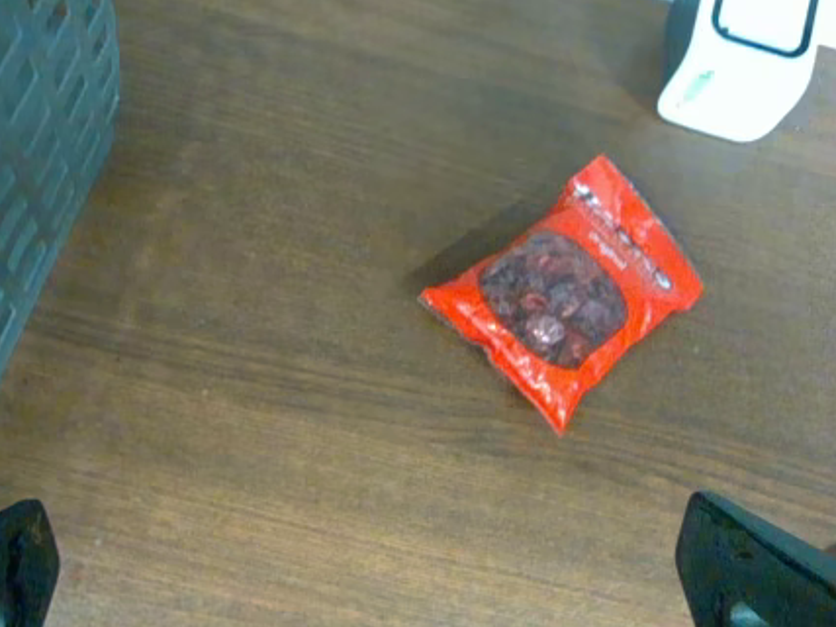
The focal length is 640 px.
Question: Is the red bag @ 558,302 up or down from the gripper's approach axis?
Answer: down

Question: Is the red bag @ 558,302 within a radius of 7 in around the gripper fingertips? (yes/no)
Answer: no

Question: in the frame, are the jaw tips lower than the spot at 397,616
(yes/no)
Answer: no

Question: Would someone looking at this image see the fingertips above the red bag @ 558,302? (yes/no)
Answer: no

